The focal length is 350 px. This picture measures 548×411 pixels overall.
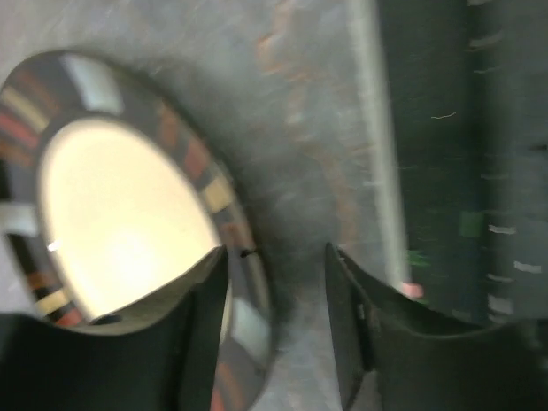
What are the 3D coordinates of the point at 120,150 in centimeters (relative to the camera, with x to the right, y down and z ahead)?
(-8.0, -2.9, 18.2)

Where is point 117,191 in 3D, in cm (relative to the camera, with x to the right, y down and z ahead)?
(-8.8, -0.8, 19.6)

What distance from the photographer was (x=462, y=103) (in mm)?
112

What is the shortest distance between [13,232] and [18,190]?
0.114 feet

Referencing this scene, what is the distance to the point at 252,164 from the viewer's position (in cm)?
15.8

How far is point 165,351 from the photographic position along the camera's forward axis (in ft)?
0.220

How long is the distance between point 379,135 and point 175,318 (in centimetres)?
9.4

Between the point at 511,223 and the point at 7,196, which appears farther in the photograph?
the point at 7,196

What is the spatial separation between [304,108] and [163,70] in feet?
0.251

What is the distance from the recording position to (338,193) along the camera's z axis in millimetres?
141

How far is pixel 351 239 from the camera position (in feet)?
0.472

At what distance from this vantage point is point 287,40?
133 millimetres

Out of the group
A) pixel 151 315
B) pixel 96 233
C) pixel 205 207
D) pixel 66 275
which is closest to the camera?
pixel 151 315

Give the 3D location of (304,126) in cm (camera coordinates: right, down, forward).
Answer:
(1.3, -3.2, 14.0)

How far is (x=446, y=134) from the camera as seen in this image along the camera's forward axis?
117 mm

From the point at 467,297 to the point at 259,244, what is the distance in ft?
0.302

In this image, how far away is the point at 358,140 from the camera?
13.1 centimetres

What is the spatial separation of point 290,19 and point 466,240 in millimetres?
106

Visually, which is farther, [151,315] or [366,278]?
[366,278]

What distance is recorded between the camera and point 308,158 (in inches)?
5.62

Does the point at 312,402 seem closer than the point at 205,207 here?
No

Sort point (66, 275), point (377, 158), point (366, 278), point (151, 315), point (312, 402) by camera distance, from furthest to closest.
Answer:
point (66, 275)
point (312, 402)
point (377, 158)
point (366, 278)
point (151, 315)

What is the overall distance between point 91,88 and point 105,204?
6.9 cm
